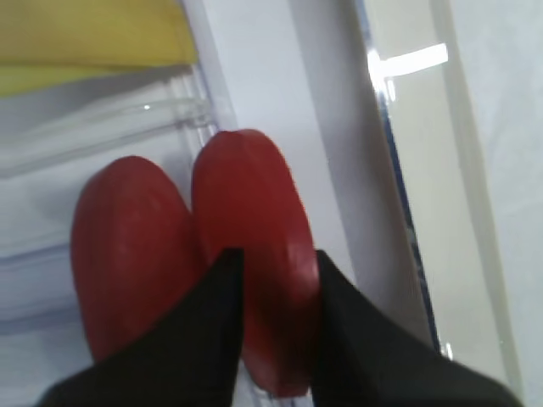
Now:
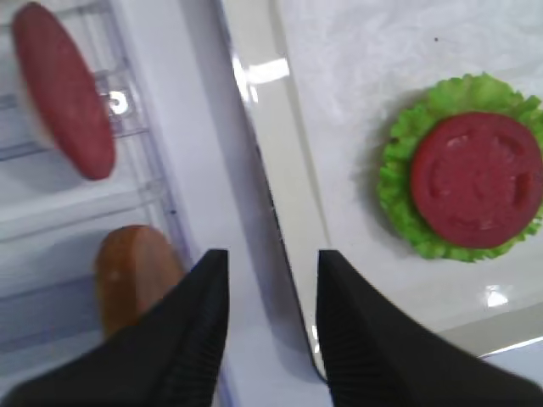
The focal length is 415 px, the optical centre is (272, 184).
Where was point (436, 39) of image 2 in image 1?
out of view
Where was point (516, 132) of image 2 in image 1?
out of view
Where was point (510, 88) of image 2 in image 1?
out of view
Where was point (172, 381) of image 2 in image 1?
on the gripper
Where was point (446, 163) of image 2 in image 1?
out of view
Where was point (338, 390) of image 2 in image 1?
on the gripper
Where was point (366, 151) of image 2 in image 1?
out of view
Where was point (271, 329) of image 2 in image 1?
out of view
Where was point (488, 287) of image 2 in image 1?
out of view
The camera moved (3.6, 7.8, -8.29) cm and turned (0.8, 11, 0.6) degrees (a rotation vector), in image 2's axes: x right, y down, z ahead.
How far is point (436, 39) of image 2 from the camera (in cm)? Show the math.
Match in image 1: out of view, so can't triangulate
Depth by eye: about 26.0 cm
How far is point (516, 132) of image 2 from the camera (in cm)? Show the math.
Match in image 1: out of view, so can't triangulate
Depth by eye: about 24.5 cm
